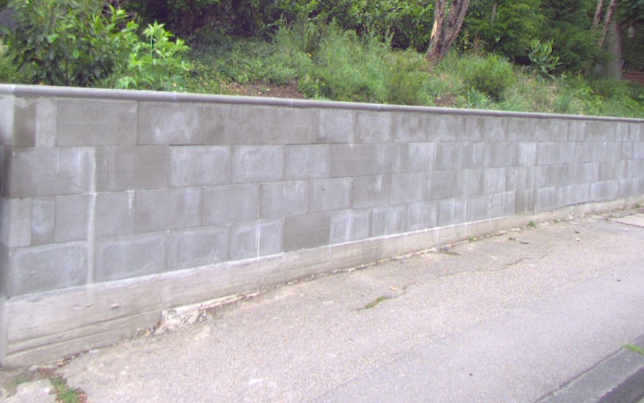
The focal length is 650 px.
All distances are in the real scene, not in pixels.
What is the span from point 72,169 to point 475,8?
1061cm

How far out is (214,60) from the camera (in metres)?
6.67

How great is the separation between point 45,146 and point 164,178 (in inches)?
31.0

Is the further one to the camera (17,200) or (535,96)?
(535,96)

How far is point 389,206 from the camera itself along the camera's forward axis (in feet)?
18.2

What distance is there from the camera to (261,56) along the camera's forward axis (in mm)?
7321

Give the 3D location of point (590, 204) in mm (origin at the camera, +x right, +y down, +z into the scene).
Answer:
(3329, 4, 8648)

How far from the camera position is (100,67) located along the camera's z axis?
16.9ft

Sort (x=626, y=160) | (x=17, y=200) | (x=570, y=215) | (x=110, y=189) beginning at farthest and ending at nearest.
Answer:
(x=626, y=160), (x=570, y=215), (x=110, y=189), (x=17, y=200)

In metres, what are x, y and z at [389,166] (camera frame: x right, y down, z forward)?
(0.55, -0.28, 5.49)

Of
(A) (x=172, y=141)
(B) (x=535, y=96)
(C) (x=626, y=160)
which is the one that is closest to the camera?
(A) (x=172, y=141)

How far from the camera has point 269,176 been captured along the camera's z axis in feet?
14.7

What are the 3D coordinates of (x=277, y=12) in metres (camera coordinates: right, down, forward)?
(-0.65, -2.68, 9.32)

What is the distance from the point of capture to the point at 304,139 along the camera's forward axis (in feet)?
15.5

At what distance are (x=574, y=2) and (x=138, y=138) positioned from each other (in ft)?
40.4

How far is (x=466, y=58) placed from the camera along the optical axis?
36.3 ft

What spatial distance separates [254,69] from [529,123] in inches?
117

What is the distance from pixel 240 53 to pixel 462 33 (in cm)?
663

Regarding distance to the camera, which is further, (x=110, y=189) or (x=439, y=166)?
(x=439, y=166)

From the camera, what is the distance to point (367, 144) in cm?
526

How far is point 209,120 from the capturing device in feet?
13.2

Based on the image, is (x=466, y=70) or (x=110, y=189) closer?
(x=110, y=189)

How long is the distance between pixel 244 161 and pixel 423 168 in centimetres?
209
